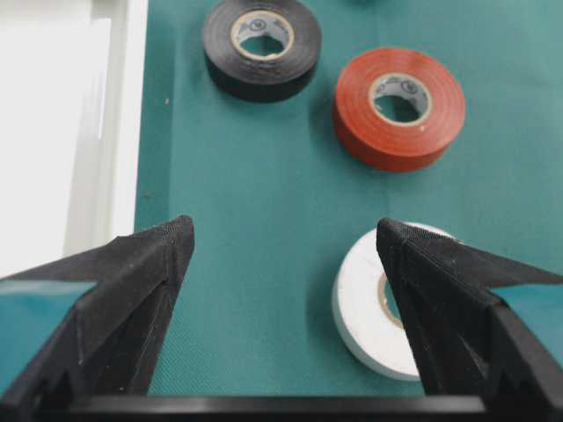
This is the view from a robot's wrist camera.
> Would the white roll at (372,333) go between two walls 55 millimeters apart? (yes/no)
Yes
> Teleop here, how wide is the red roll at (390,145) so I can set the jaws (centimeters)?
7.3 centimeters
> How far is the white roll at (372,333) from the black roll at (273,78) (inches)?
6.0 inches
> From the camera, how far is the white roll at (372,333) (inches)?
10.2 inches
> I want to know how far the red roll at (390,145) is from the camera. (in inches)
12.0 inches
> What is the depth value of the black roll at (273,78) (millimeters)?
318 millimeters
